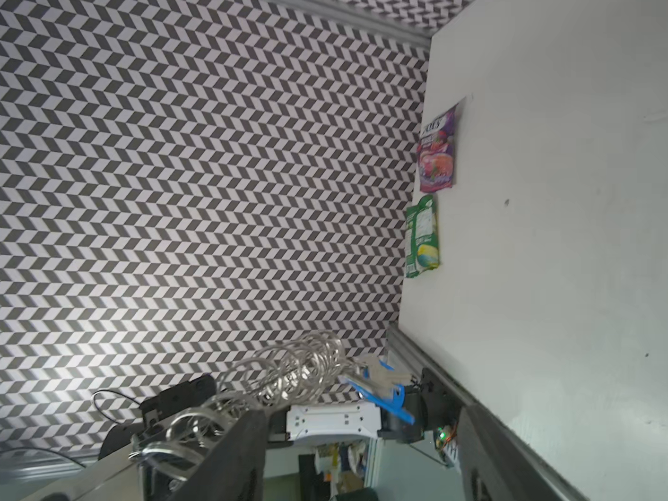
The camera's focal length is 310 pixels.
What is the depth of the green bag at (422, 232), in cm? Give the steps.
Real size ≈ 15.5 cm
Opposite edges: (422, 197), (422, 272)
Size in the image = 272 - 197 = 75 px
Distance from the camera = focal length × real size / size in the image = 310 × 15.5 / 75 = 64.1 cm
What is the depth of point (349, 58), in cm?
73.1
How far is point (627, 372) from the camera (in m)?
0.33
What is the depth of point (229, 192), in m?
0.69
